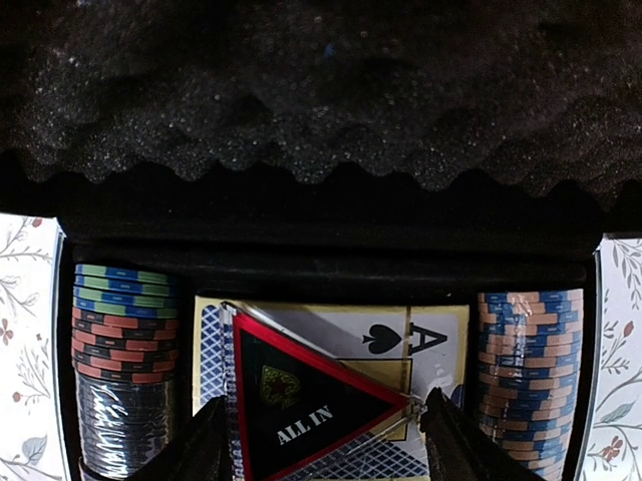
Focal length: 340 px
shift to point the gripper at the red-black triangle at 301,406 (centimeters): left: 0.8, up: 0.1
